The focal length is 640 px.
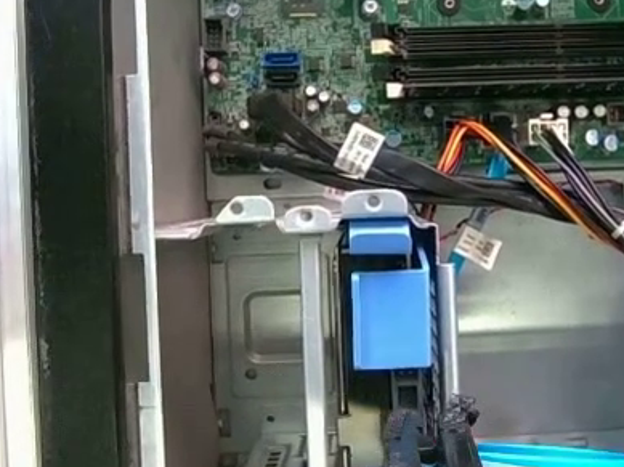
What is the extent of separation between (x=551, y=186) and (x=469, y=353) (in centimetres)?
11.3

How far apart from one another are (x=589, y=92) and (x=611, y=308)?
11.3 cm

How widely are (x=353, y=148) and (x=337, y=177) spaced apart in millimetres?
17

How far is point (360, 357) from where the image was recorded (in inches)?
6.67

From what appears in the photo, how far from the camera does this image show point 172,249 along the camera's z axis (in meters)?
0.264

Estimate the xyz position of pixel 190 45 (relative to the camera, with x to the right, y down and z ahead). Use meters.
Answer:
(-0.053, -0.083, 0.283)

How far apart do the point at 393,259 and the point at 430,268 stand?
1.4 centimetres

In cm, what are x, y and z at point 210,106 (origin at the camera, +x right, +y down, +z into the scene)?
(-4.8, -6.1, 30.9)

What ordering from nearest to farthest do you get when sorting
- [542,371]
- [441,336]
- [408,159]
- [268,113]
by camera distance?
[441,336] → [408,159] → [268,113] → [542,371]

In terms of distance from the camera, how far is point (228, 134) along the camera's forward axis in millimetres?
276

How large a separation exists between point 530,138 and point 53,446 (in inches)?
8.56

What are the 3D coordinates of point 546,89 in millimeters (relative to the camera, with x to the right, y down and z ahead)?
(111, -68, 287)

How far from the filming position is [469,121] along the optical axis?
275 millimetres

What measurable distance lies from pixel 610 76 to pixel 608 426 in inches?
7.07

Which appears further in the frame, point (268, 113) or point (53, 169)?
point (268, 113)

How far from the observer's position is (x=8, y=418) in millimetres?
349

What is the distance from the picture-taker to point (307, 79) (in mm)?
305

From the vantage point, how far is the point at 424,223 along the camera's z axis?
0.175 meters

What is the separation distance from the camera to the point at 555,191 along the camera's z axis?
0.806 ft

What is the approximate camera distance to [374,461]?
0.583 feet

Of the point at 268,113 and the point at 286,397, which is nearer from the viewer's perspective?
the point at 268,113

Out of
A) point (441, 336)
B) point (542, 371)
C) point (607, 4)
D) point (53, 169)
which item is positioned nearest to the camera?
point (53, 169)

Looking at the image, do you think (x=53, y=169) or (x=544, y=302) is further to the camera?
(x=544, y=302)
